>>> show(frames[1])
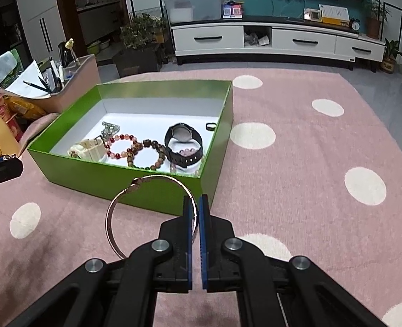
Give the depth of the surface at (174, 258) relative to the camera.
7.9 cm.
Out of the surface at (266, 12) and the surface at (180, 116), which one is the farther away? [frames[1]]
The surface at (266, 12).
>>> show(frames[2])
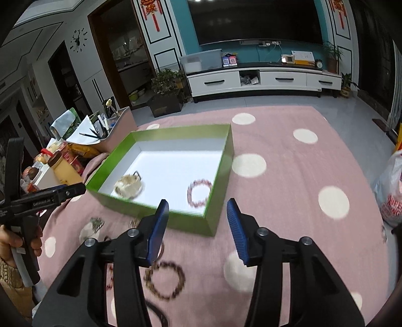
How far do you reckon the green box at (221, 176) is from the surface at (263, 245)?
16.8 cm.
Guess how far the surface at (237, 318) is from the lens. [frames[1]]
15.8 cm.
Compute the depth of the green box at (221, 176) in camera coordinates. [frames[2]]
23.2 cm.
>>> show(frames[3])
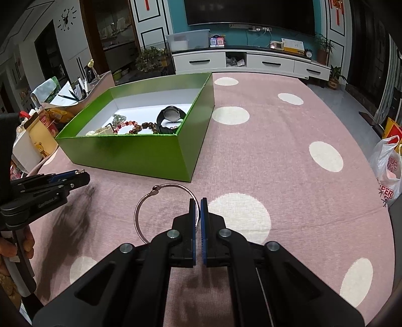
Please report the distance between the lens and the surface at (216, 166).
20.6 cm.
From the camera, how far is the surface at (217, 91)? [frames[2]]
168.9 cm.
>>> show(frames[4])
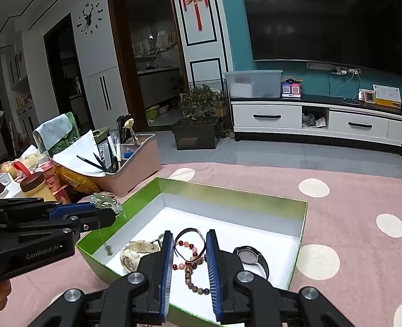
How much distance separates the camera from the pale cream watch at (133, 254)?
27.0 cm.
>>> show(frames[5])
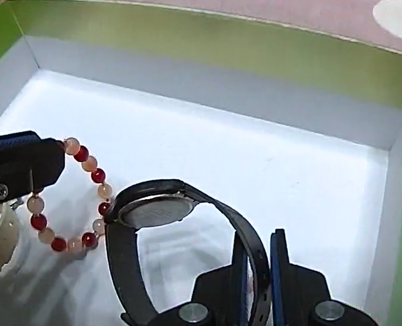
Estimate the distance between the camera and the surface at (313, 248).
17.1 cm.
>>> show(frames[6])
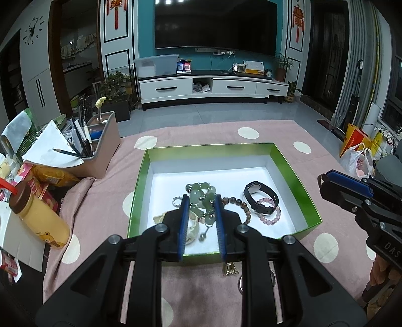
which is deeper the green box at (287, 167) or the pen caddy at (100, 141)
The pen caddy.
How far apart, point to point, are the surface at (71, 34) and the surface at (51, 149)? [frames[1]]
263.6 cm.
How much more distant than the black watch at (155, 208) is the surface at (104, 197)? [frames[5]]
7.0 cm.
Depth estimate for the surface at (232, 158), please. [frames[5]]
20.6 cm.
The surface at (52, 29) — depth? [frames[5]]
22.4 cm.
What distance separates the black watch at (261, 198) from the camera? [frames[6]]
28.5 cm.
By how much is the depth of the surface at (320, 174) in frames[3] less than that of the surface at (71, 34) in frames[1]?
180.0 cm.
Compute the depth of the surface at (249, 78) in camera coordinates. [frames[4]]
162.5 cm.
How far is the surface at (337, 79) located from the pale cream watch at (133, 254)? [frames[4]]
210.8 cm.
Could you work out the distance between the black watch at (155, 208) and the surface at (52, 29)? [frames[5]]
16.6 cm.
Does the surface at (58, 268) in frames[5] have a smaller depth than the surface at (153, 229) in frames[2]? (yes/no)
No.
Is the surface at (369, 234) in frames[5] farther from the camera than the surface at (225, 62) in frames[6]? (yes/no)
No.
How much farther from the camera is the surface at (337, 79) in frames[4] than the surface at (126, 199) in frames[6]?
129.5 cm.
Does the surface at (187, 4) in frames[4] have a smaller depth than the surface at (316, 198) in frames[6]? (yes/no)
No.
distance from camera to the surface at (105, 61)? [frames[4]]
240.7 cm.
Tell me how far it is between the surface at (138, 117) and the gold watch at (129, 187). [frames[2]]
204.6 cm.
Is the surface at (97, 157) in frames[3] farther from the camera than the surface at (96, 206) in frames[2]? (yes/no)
No.
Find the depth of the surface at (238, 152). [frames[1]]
31.4 cm.
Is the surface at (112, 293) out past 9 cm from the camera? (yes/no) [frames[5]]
Yes.
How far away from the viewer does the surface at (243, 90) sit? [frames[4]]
171.9 cm.
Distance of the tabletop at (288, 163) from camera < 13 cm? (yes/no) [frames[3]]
No.
